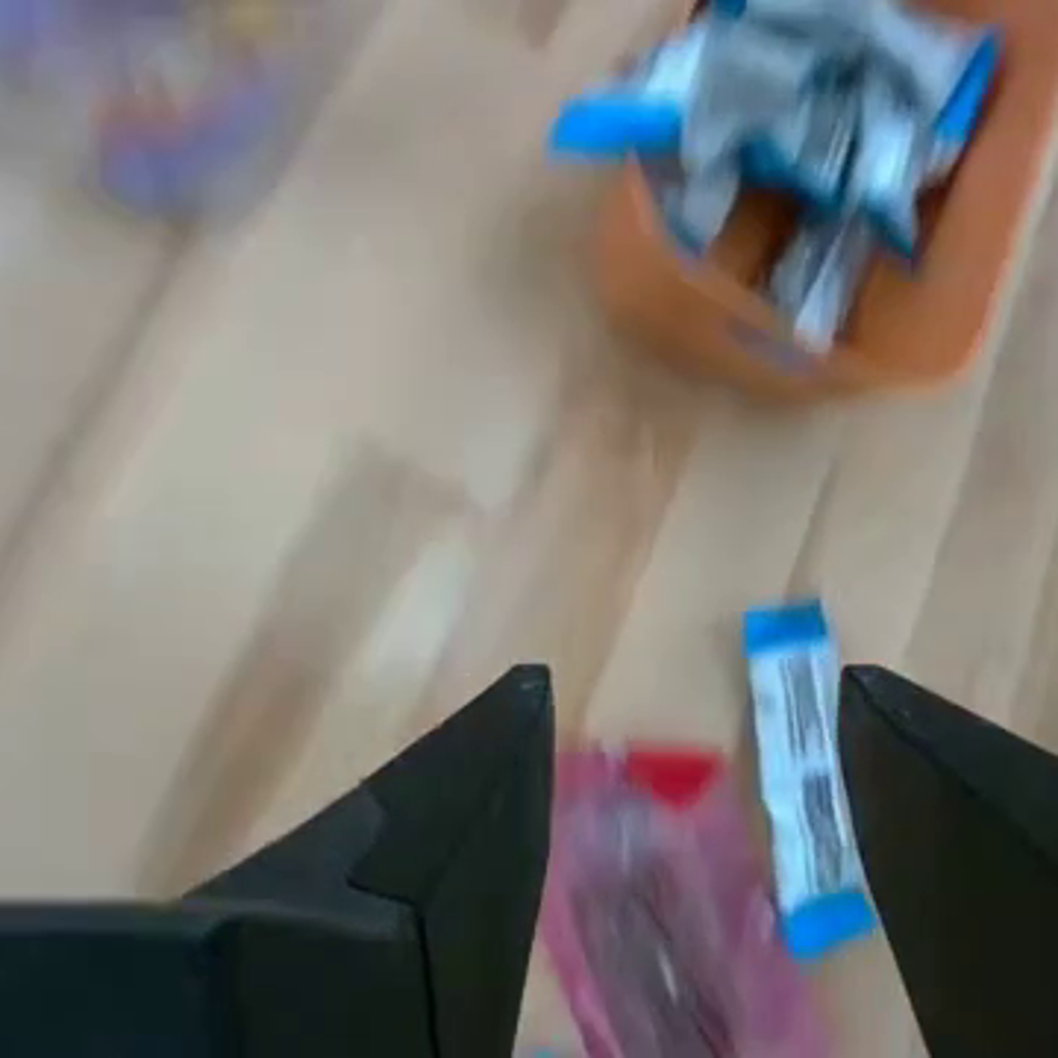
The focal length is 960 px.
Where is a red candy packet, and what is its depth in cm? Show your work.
Position in the image: (680, 974)
Opposite edges: (553, 957), (764, 876)
Size in pixels = sqrt((764 - 553)**2 + (957 - 876)**2) = 226 px
Physical size ~ 6.3 cm
Distance = focal length * physical size / size in pixels = 960 * 6.3 / 226 = 26.8 cm
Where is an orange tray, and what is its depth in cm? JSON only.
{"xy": [686, 298], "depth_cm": 22.6}
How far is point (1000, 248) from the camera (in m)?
0.252
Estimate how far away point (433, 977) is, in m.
0.061
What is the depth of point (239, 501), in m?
0.230
